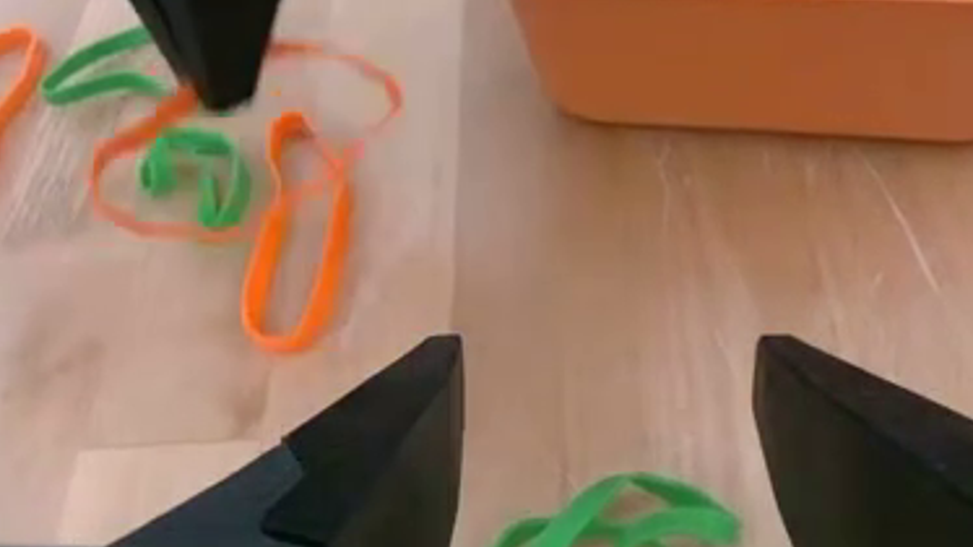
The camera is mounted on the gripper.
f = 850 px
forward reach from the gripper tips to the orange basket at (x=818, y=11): 9.4 centimeters
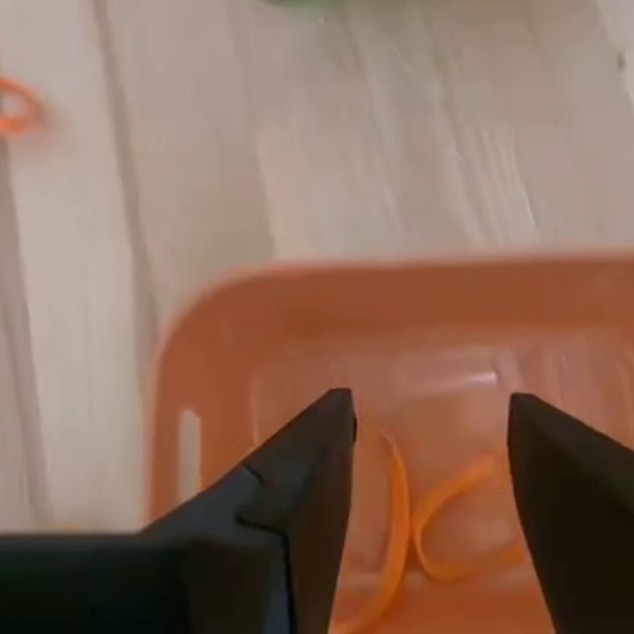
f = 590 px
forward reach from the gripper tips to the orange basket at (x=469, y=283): 5.7 centimeters
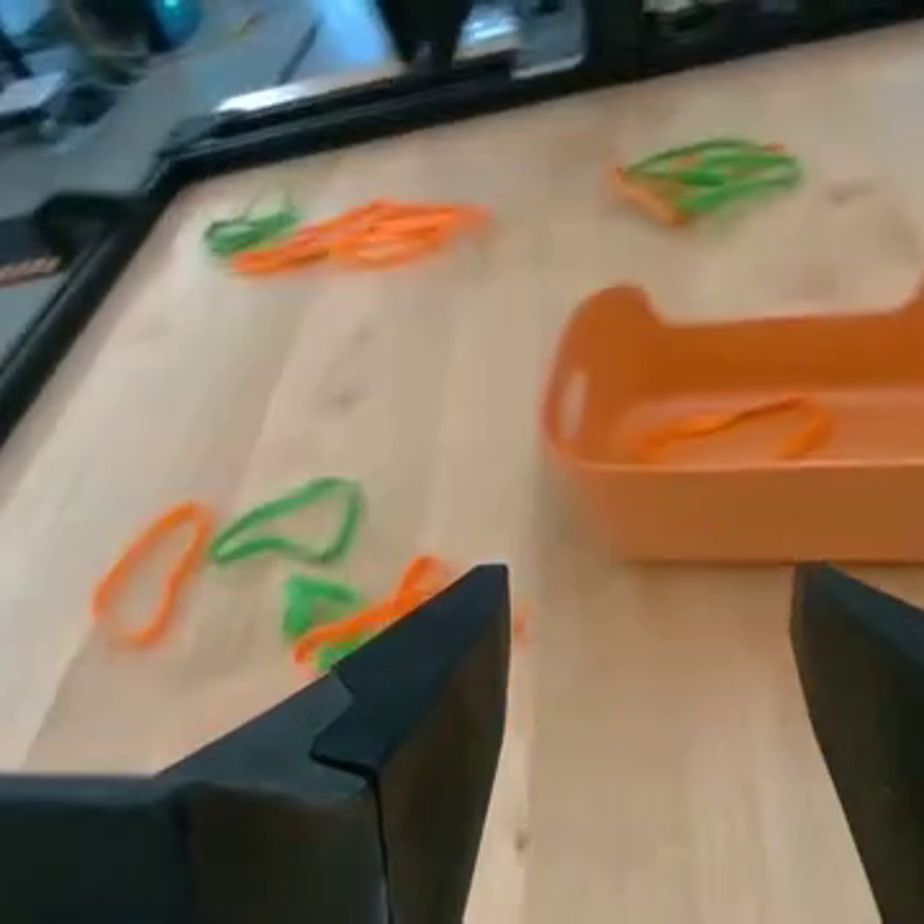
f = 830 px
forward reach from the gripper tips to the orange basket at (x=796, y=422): 21.3 centimeters
